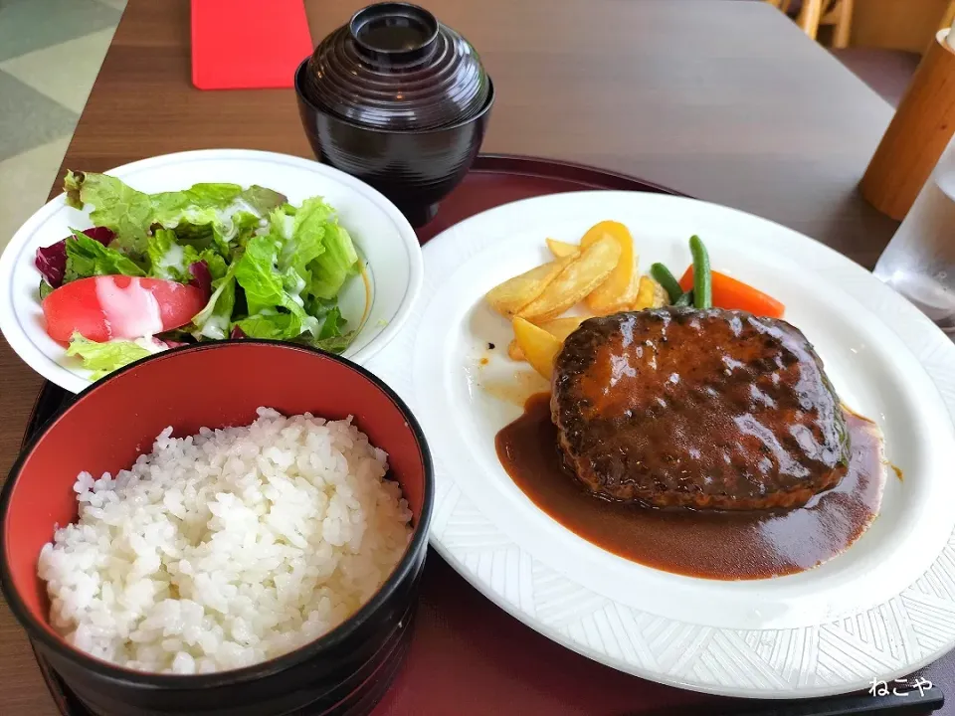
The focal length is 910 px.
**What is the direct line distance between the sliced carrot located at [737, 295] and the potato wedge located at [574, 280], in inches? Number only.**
3.3

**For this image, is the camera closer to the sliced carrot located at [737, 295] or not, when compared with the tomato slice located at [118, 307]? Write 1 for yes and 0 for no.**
0

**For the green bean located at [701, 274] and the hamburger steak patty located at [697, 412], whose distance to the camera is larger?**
green bean

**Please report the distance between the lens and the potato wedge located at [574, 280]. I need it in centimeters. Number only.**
43.7

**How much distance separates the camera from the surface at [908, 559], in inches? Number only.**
13.5

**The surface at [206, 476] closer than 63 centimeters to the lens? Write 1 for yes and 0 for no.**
1

